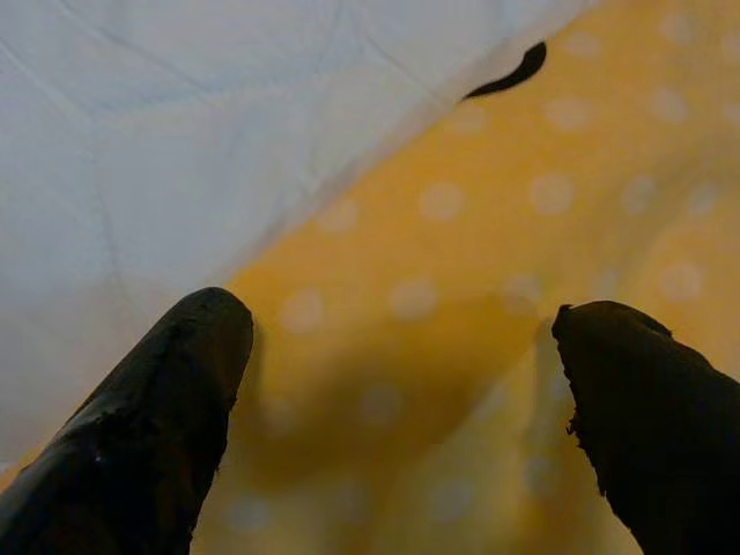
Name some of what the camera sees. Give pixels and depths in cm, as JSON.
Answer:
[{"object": "white sheet", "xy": [174, 138], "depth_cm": 13.1}]

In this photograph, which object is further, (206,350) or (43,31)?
(43,31)

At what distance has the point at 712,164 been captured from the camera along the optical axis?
0.13m

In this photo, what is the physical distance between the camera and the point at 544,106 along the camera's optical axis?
134mm

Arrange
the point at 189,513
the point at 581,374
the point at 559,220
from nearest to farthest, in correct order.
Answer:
the point at 189,513 < the point at 581,374 < the point at 559,220

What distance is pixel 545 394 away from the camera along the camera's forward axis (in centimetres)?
10.9

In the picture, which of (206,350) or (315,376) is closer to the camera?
(206,350)

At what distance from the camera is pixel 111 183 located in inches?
4.97

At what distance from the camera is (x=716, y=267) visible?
0.12 meters

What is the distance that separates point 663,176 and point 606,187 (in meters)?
0.02

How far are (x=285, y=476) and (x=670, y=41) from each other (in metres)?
0.16

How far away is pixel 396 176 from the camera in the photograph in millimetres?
126

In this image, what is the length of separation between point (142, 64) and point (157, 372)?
10.9cm

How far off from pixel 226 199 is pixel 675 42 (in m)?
0.14

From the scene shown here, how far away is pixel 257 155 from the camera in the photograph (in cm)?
13.3

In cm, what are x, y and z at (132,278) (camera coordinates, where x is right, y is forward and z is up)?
(-6.2, 12.2, -0.1)

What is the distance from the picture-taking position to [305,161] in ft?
0.44

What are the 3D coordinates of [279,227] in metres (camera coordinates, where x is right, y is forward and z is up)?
(-0.025, 0.126, 0.013)
